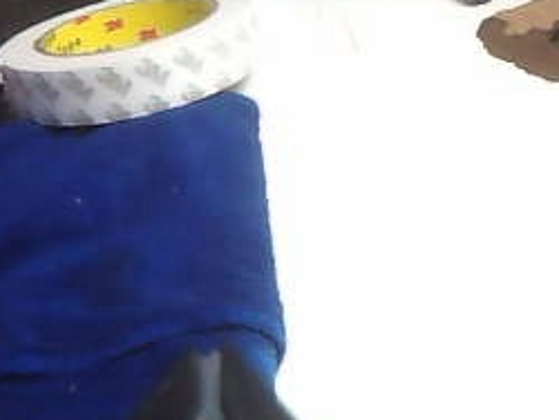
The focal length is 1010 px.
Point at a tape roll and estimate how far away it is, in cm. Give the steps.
Position in the image: (135, 54)
Edge pixels: (6, 88), (251, 26)
Span in pixels = √((251 - 6)² + (88 - 26)²) = 253 px
Real span ≈ 11.0 cm
Distance from the camera = focal length · real span / span in pixels = 1010 · 11.0 / 253 = 43.9 cm
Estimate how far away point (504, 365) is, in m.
0.304
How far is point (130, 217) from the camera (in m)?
0.370
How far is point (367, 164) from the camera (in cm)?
39.8
